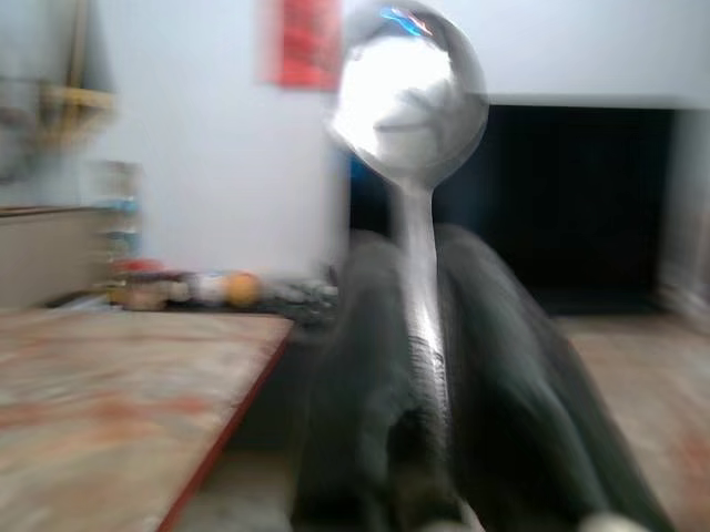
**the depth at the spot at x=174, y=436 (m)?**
0.458 m.

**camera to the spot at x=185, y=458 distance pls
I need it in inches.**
16.6 in.

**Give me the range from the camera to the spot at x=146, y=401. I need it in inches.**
20.7 in.

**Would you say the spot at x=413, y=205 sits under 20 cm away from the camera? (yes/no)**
Yes.

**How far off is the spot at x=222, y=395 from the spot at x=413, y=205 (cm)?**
51.1 cm.

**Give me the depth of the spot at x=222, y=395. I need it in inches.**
21.5 in.

